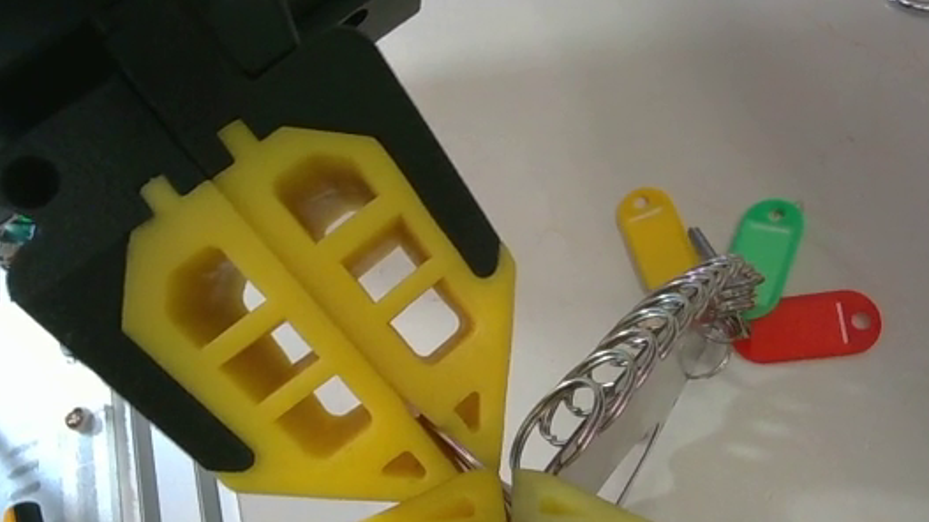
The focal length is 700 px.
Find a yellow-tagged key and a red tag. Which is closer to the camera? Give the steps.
Yellow-tagged key: at (651, 226), depth ≈ 26.7 cm
Red tag: at (834, 323), depth ≈ 23.4 cm
Comparison: 23.4 < 26.7
Closer to the camera: red tag
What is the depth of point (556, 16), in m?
0.323
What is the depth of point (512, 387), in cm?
26.6
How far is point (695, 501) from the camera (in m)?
0.231
